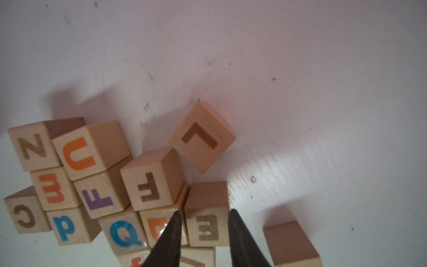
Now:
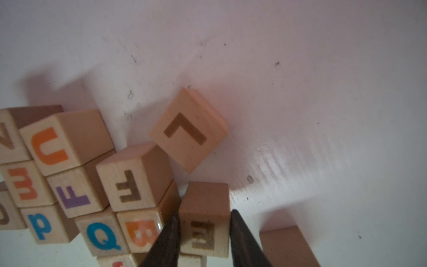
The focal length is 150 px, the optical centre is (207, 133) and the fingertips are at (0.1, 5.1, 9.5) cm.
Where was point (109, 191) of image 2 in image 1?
[131, 192]
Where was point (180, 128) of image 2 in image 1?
[195, 135]
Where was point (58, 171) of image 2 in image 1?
[85, 175]
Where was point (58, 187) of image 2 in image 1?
[84, 190]
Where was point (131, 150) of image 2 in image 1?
[148, 155]
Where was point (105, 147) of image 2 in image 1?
[124, 154]
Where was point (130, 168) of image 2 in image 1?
[151, 170]
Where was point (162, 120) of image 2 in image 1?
[180, 129]
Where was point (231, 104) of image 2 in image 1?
[235, 113]
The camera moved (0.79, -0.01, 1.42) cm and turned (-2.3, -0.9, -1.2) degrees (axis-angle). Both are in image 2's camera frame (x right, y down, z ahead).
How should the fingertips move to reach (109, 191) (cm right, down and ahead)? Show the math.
Match in image 1: (131, 192)
Lens distortion: small
Corrected for the turn = (131, 192) rotated by (2.3, 0.9, 1.2) degrees = (134, 183)
Parallax in x = 134 - 109 = 25 px
Pixels from centre = 134 - 207 = -73 px
Depth = (focal length * move right - pixels from centre * move ahead) / parallax = (150 * 0.79 - (-73) * 1.42) / 25 = (118.5 - (-103.66)) / 25 = 222.16 / 25 = 8.9 cm
Right of the camera: about -5.8 cm
Down from the camera: about 3.2 cm
Offset = (right, down, depth) - fingertips = (-5.8, 3.2, 8.9) - (0.1, 5.1, 9.5) = (-5.9, -1.9, -0.6) cm
Between the fingers? no
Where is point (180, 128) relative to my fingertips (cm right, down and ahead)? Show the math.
Match in image 1: (195, 135)
Lens distortion: small
Corrected for the turn = (195, 135) rotated by (2.3, 0.9, 1.2) degrees = (197, 129)
Parallax in x = 197 - 180 = 17 px
Pixels from centre = 197 - 207 = -10 px
Depth = (focal length * move right - pixels from centre * move ahead) / parallax = (150 * 0.79 - (-10) * 1.42) / 17 = (118.5 - (-14.2)) / 17 = 132.7 / 17 = 7.8 cm
Right of the camera = (x - centre x) * depth / focal length = (180 - 207) * 7.8 / 150 = -1.4 cm
Down from the camera = (y - centre y) * depth / focal length = (128 - 133) * 7.8 / 150 = -0.3 cm
Offset = (right, down, depth) - fingertips = (-1.4, -0.3, 7.8) - (0.1, 5.1, 9.5) = (-1.5, -5.4, -1.7) cm
Between the fingers? no
